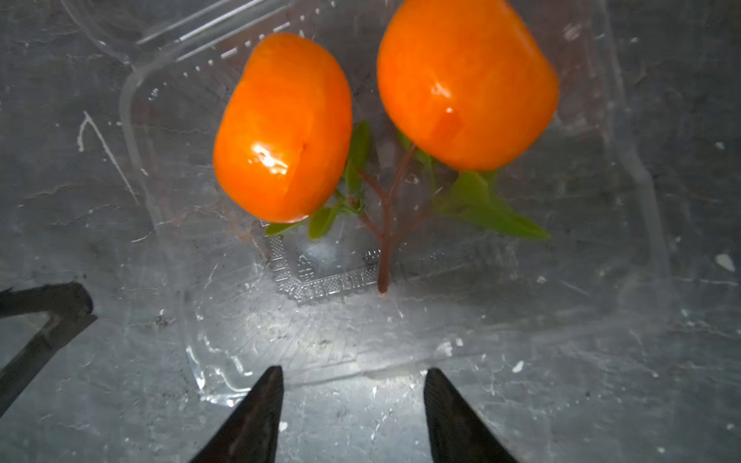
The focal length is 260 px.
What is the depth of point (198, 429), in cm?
17.3
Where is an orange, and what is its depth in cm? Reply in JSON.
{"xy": [281, 148], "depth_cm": 8.5}
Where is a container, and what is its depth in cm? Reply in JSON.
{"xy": [279, 299], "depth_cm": 15.7}
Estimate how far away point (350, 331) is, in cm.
15.1
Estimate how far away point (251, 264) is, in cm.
15.8
